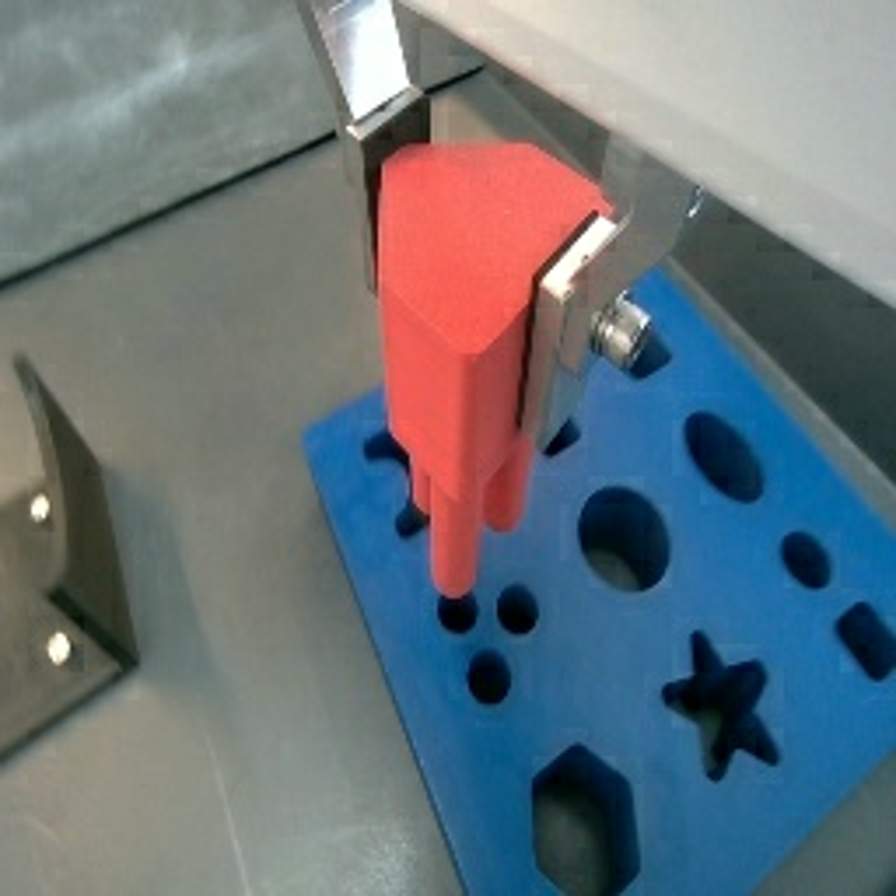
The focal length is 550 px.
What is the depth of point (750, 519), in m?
0.260
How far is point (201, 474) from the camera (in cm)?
34.3
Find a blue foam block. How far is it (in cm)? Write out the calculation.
Position in the image: (754, 547)
Endpoints: (397, 696), (872, 518)
Span in the image = sqrt((872 - 397)^2 + (696 - 518)^2) = 507 px
Actual span: about 23.2 cm
Distance = focal length * actual span / span in the image = 550 * 23.2 / 507 = 25.2 cm
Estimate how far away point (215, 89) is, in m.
0.467
